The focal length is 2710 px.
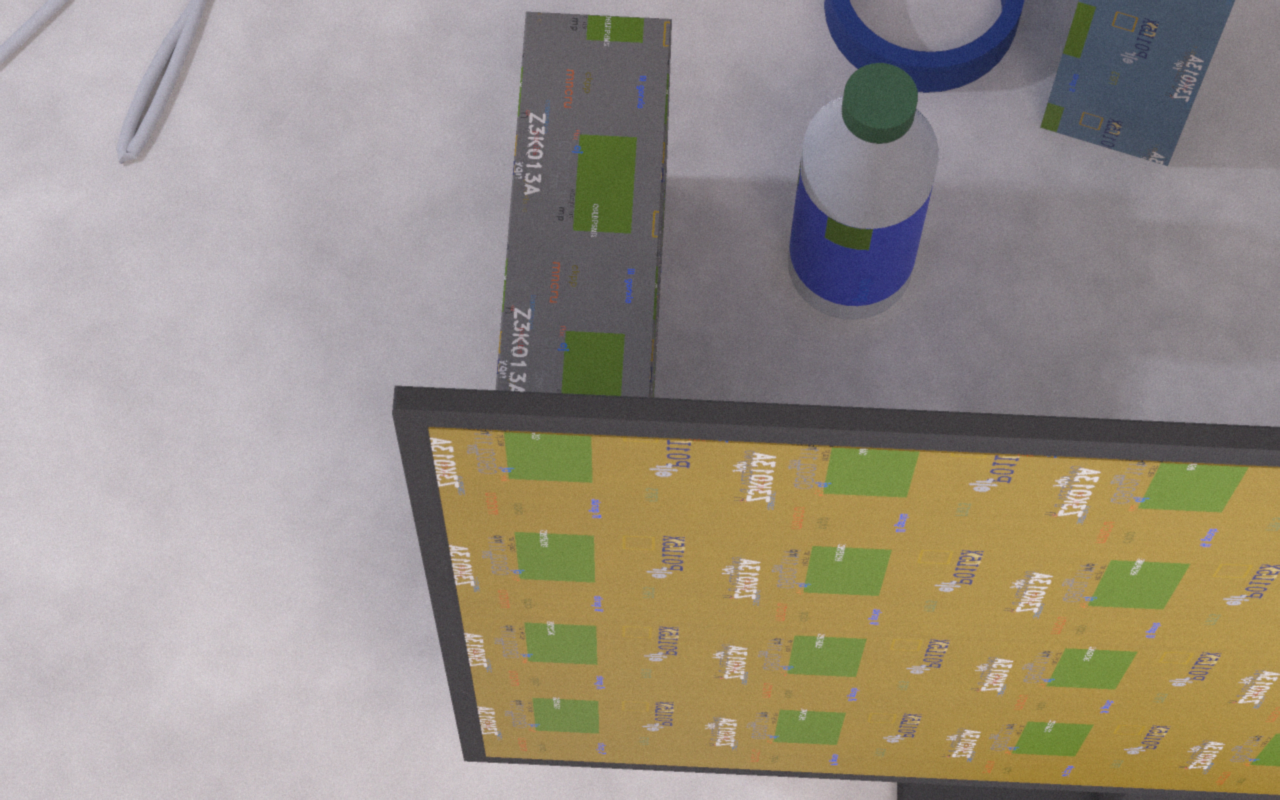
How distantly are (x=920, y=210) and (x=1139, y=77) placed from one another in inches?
5.06

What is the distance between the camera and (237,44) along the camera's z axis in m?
1.277

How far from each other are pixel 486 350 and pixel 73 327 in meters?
0.186

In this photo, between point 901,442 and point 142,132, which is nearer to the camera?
point 901,442

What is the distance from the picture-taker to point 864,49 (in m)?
1.254

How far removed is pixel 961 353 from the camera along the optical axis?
1.219 meters

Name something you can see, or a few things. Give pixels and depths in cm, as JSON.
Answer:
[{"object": "bottle", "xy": [862, 195], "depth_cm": 111.8}]

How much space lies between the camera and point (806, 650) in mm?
873

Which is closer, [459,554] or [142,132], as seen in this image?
[459,554]

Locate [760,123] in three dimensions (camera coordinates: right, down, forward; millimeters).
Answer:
(56, -129, 1263)

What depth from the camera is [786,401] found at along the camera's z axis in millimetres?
1209

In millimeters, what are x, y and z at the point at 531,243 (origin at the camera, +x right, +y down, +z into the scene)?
(-43, -62, 1076)

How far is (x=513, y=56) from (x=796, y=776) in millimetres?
412

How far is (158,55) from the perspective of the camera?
4.156 ft

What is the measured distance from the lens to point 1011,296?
1230mm

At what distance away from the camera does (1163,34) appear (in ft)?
3.797

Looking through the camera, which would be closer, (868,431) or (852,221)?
(868,431)

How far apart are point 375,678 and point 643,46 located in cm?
29.2
